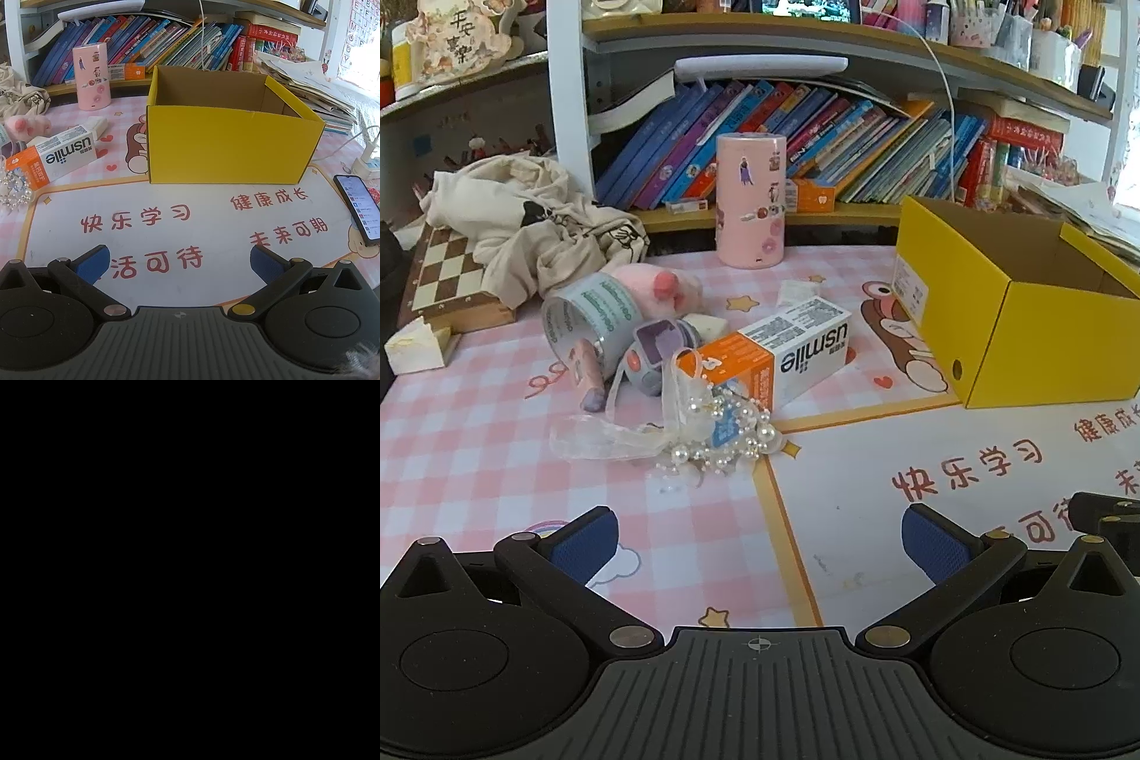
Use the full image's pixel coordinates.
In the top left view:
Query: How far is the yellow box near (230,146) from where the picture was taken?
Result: Measured from the camera, the yellow box near (230,146) is 272 mm away.
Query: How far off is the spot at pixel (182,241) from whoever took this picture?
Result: The spot at pixel (182,241) is at a depth of 247 mm.
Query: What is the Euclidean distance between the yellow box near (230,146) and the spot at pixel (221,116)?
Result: The straight-line distance between the yellow box near (230,146) and the spot at pixel (221,116) is 45 mm.
